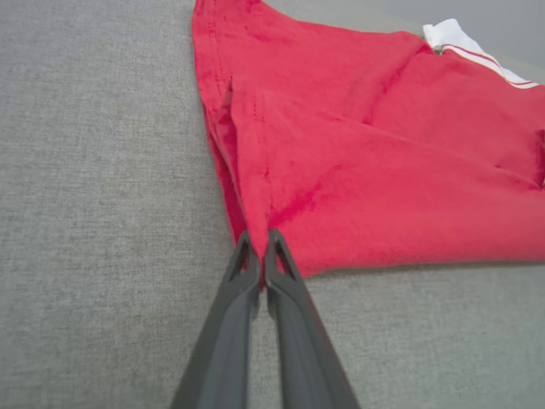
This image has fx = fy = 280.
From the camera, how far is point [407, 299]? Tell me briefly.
The estimated depth of point [407, 299] from the camera is 15.3 cm.

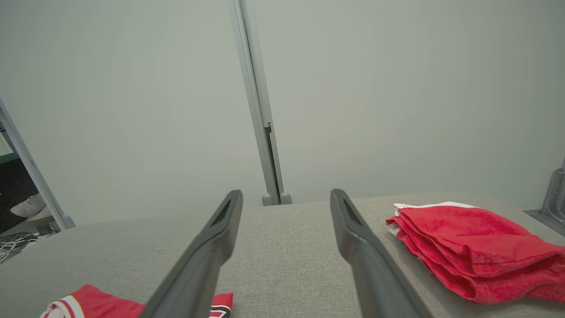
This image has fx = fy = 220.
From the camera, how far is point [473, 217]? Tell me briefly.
The estimated depth of point [473, 217] from the camera is 28.0 cm.

